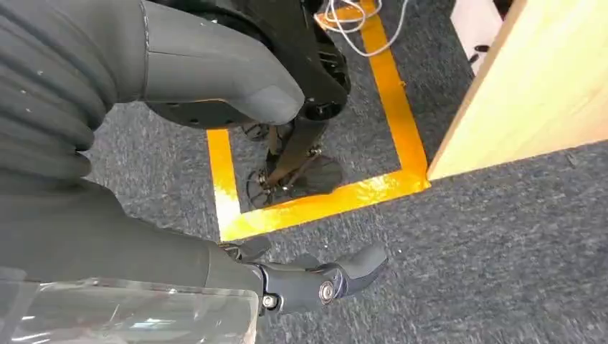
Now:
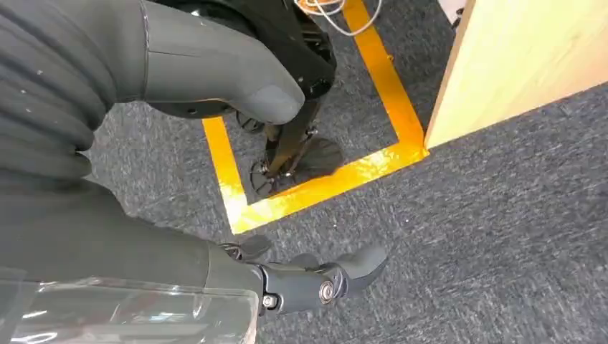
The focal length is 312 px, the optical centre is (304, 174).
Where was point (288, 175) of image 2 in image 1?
[285, 188]
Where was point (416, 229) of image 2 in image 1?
[408, 261]
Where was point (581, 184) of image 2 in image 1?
[580, 237]
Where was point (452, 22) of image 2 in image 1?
[469, 57]
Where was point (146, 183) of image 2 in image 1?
[140, 176]
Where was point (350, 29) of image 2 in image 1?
[366, 50]
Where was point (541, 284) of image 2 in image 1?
[529, 335]
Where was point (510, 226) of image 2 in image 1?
[503, 270]
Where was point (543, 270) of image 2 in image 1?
[532, 321]
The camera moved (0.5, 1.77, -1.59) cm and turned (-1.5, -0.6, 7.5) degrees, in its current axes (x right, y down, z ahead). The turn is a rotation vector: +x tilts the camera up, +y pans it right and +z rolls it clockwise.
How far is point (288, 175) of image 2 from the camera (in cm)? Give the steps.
Same point in image 1: (285, 188)
Lens distortion: small
With the camera's turn undone = (285, 188) rotated by (1.5, 0.6, -7.5) degrees = (290, 182)
Disparity in y = 182 - 175 = 7 px, too small to triangulate
Depth: about 75.2 cm
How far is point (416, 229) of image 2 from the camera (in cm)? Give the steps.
Same point in image 1: (408, 261)
Lens distortion: small
With the camera's turn undone = (408, 261) rotated by (1.5, 0.6, -7.5) degrees = (421, 238)
Disparity in y = 238 - 229 = 9 px, too small to triangulate
Depth: about 70.5 cm
